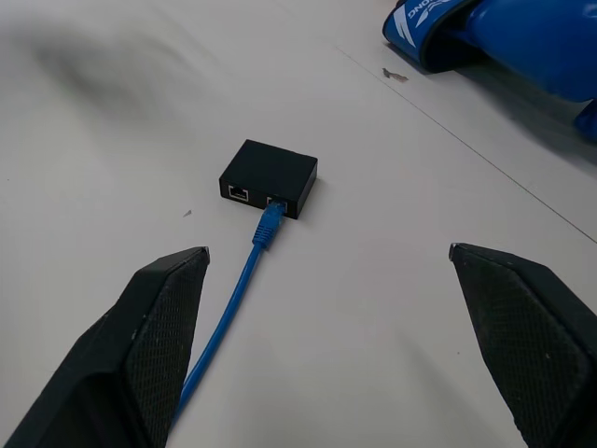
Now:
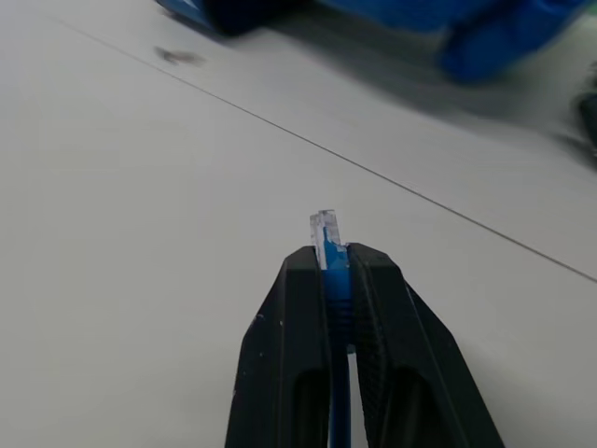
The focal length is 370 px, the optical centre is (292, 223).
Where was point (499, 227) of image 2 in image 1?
[584, 234]
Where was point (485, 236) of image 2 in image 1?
[572, 235]
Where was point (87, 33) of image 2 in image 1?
[334, 45]
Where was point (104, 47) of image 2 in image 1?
[345, 57]
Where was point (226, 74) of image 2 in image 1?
[421, 94]
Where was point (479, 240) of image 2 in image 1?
[567, 236]
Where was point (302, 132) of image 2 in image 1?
[465, 143]
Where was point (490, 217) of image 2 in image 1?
[580, 227]
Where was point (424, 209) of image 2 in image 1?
[535, 208]
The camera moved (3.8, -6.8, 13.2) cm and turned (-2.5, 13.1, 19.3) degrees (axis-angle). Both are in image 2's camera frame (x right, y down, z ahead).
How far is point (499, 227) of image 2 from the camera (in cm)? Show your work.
In image 1: (584, 234)
Lens distortion: small
Corrected for the turn = (584, 234) rotated by (2.5, -13.1, -19.3) degrees = (455, 146)
Disparity in y = 146 - 227 = -81 px
Pixels from centre = 146 - 223 = -77 px
Depth = (focal length · move down - pixels from centre · move ahead) / disparity = (370 · (-6.8) - (-77) · 13.2) / (-81) = (-2516 - (-1016.4)) / (-81) = -1499.6 / (-81) = 18.5 cm
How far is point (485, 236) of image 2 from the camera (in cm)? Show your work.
In image 1: (572, 235)
Lens distortion: small
Corrected for the turn = (572, 235) rotated by (2.5, -13.1, -19.3) degrees = (447, 150)
Disparity in y = 150 - 236 = -86 px
Pixels from centre = 150 - 223 = -73 px
Depth = (focal length · move down - pixels from centre · move ahead) / disparity = (370 · (-6.8) - (-73) · 13.2) / (-86) = (-2516 - (-963.6)) / (-86) = -1552.4 / (-86) = 18.1 cm
